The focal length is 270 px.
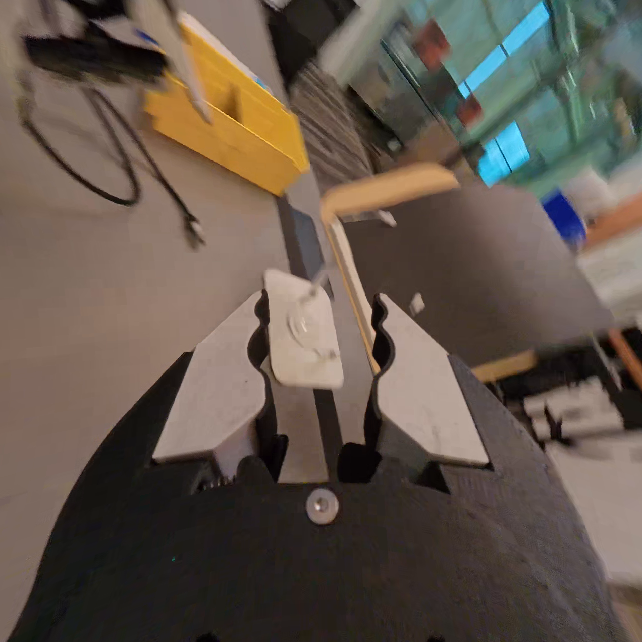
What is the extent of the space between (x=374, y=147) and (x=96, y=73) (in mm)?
4608

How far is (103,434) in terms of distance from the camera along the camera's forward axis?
26.9 cm

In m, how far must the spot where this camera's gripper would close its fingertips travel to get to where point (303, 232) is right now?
0.559

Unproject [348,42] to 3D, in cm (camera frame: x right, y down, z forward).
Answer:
(41.9, -418.5, 404.5)

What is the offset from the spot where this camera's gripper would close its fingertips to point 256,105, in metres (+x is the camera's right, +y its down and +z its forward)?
(-0.155, -0.500, 0.490)

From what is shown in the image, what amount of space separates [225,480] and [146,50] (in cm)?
35.4

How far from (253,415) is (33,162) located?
0.481m

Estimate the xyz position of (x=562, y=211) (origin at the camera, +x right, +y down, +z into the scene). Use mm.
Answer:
(1114, -506, 1240)

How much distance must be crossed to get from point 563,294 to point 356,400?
1.258ft

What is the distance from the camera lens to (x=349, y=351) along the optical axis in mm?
590

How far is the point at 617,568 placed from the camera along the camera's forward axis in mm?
2901

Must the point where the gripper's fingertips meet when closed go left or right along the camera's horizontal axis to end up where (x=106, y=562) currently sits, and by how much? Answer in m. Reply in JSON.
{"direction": "left", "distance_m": 0.036}

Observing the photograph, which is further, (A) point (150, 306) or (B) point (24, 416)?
(A) point (150, 306)

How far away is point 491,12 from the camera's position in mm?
4056

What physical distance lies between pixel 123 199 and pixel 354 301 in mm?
364

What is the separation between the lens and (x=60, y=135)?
1.211 ft

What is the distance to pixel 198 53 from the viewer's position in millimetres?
549

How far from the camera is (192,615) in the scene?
0.038m

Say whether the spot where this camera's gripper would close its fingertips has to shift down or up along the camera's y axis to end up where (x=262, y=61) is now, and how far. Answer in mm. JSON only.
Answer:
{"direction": "up", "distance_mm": 948}

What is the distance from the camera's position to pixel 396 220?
16.72 inches

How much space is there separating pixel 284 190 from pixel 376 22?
17.203ft

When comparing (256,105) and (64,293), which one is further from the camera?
(256,105)

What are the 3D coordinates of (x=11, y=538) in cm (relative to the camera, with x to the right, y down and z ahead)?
(-24.0, 16.9, 20.9)

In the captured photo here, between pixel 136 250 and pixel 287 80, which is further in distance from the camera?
pixel 287 80

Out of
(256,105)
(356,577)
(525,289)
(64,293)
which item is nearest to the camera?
(356,577)

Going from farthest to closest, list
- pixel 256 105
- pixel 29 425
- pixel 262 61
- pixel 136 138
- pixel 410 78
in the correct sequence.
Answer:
pixel 410 78, pixel 262 61, pixel 256 105, pixel 136 138, pixel 29 425

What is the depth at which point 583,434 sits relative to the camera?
1.363 metres
